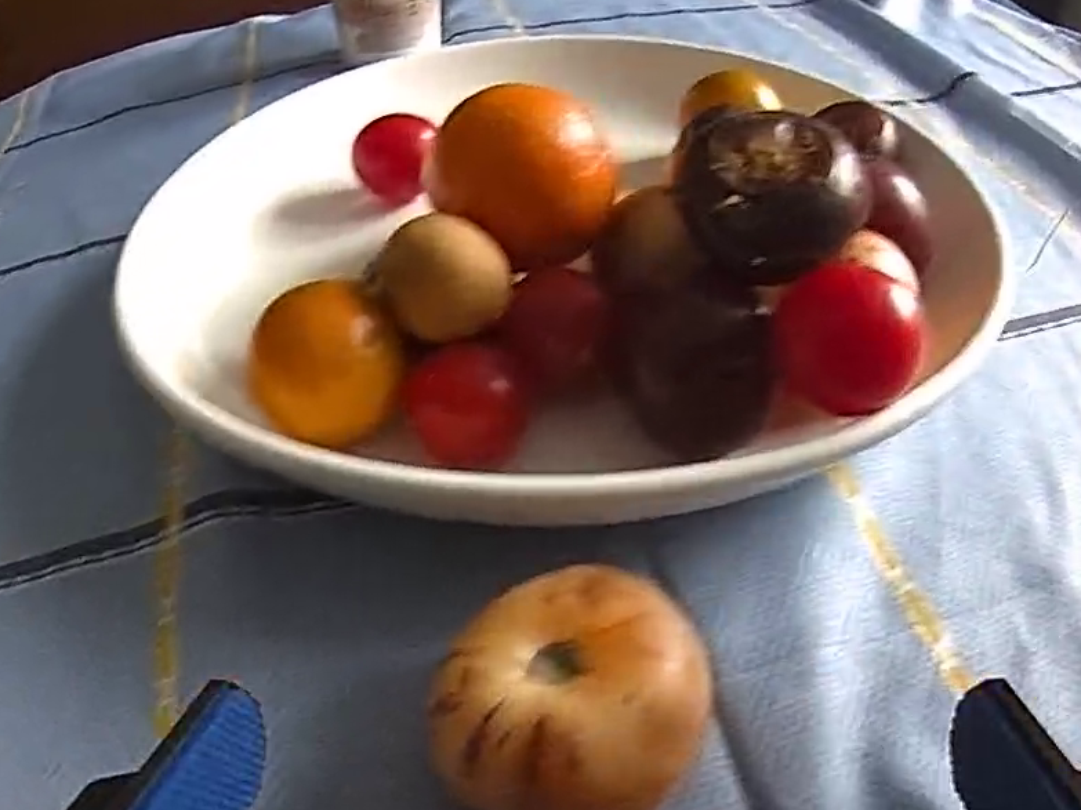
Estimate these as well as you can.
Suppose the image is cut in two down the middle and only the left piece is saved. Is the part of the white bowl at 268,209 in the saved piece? yes
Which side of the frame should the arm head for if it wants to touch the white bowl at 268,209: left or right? left
